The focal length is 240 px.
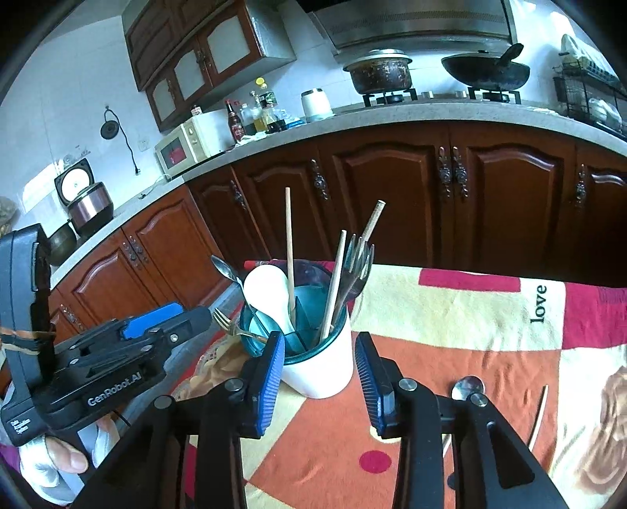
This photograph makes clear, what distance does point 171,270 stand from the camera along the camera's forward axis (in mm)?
1075

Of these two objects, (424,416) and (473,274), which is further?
(473,274)

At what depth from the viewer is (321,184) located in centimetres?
75.4

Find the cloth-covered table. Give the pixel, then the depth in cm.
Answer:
(451, 313), 29.8 cm

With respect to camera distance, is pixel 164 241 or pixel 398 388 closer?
pixel 398 388

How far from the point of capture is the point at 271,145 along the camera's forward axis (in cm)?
71.6

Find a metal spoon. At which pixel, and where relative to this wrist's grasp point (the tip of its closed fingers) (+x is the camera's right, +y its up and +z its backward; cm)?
(466, 388), offset (17.6, -9.2, -9.2)

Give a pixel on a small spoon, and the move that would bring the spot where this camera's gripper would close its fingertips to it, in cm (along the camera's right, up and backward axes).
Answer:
(223, 268), offset (-10.0, 4.7, -12.0)

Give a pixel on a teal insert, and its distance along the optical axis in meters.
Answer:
(312, 303), 0.294 meters

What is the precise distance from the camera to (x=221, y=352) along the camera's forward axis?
406 millimetres

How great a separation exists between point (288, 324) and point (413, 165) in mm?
559

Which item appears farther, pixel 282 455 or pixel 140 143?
pixel 140 143

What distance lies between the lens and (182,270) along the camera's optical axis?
113.3 cm

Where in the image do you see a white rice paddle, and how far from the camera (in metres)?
(267,292), 0.280 metres

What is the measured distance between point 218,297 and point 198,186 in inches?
26.05

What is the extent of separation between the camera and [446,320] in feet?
0.982

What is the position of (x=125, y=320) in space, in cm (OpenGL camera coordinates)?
(-15.6, -3.4, -15.0)

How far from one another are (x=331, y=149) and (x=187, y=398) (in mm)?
727

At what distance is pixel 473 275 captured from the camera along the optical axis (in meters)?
0.295

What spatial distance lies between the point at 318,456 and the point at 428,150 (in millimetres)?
692

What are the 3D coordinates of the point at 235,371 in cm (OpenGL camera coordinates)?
(-13.2, -15.3, -36.1)

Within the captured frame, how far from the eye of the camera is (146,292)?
96.3 cm

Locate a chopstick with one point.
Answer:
(539, 415)
